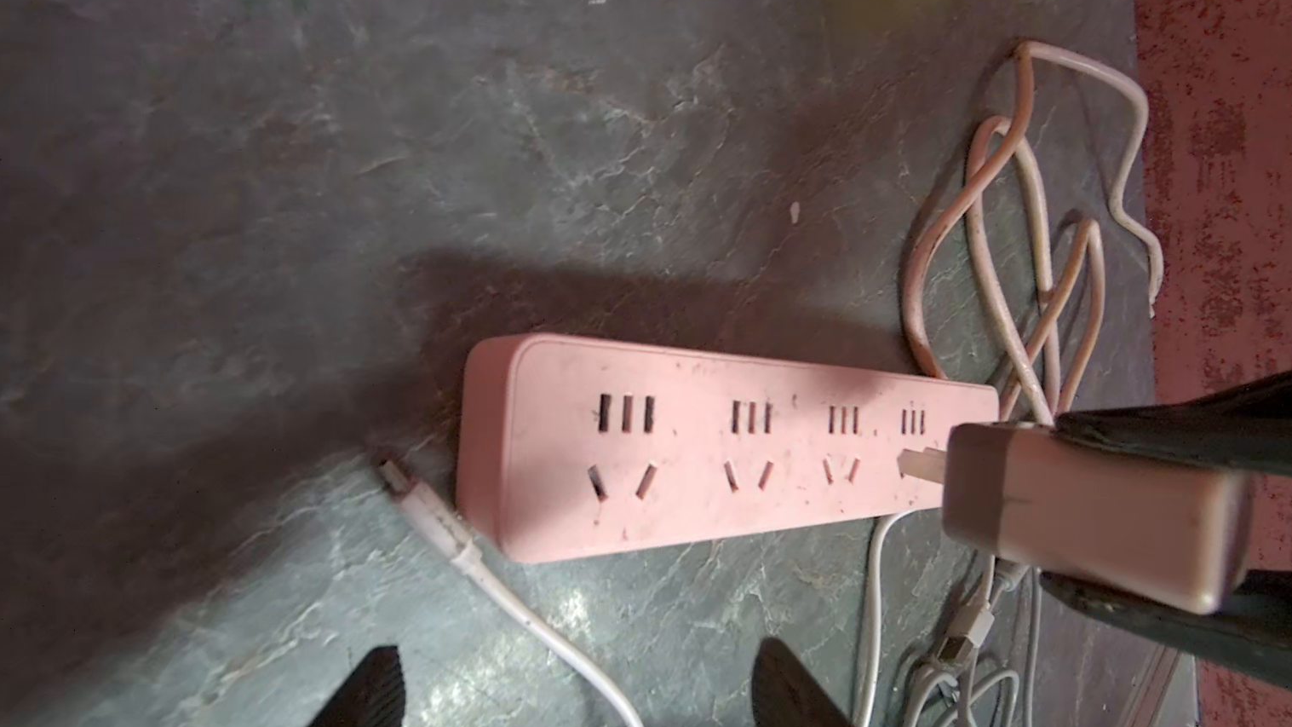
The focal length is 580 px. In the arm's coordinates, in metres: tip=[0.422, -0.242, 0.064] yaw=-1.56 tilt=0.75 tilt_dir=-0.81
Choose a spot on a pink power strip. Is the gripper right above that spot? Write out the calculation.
Pink power strip: pixel (694, 458)
Spot straight below the gripper: (479, 591)
Offset right in the picture ≈ 0.048 m
Offset up in the picture ≈ 0.025 m
Picture right, in the arm's axes = (cos(yaw), sin(yaw)) = (cos(-1.56), sin(-1.56)) = (0.011, -1.000)
Picture up, in the arm's axes = (-sin(yaw), cos(yaw)) = (1.000, 0.011)
Move = offset right × picture right + offset up × picture up = 0.048 × (0.011, -1.000) + 0.025 × (1.000, 0.011) = (0.026, -0.048) m
New position = tip + move = (0.422, -0.242) + (0.026, -0.048) = (0.448, -0.290) m
Length of the move = √(0.026² + (-0.048)²) = 0.055 m
Lined up (within 0.02 m)? 0.055 ≥ 0.02, so no
